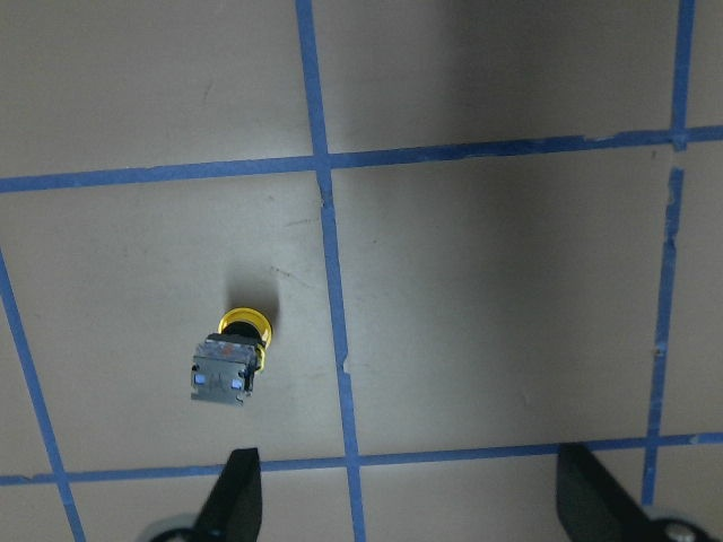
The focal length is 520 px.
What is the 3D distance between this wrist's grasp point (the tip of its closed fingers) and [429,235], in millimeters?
228

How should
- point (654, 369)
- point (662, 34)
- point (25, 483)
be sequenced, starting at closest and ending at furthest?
point (662, 34) < point (654, 369) < point (25, 483)

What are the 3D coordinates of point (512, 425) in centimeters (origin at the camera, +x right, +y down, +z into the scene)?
(11.7, 12.1, 41.5)

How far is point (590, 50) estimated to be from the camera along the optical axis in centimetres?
33.3

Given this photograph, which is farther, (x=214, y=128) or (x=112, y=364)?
(x=112, y=364)

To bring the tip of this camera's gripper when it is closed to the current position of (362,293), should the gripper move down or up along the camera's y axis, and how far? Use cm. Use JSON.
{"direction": "up", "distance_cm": 4.3}

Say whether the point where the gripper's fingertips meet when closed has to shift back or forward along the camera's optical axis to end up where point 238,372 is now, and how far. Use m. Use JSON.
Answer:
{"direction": "forward", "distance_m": 0.161}

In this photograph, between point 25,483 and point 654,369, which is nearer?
point 654,369

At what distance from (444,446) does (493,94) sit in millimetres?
269

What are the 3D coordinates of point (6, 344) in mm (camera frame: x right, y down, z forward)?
(-272, 55, 396)

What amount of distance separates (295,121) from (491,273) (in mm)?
173

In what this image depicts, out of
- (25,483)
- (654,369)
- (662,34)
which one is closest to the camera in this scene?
(662,34)

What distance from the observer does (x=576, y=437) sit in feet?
1.372

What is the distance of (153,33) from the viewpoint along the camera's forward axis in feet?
1.086

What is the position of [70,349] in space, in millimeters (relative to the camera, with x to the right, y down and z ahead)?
(-223, 58, 397)

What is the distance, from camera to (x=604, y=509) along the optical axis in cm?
11.5

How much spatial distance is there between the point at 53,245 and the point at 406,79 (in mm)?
272

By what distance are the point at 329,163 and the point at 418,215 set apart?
7.1cm

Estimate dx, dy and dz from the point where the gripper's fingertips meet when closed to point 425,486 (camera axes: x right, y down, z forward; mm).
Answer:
(38, 119, 272)

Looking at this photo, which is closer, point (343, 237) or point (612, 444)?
point (343, 237)

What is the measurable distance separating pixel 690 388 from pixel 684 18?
267mm

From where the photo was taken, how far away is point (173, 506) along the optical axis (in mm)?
440

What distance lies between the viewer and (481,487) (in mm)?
433

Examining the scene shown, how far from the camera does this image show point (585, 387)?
0.405 m

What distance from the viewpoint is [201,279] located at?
380mm

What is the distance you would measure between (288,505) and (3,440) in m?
0.236

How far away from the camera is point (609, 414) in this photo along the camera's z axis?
16.21 inches
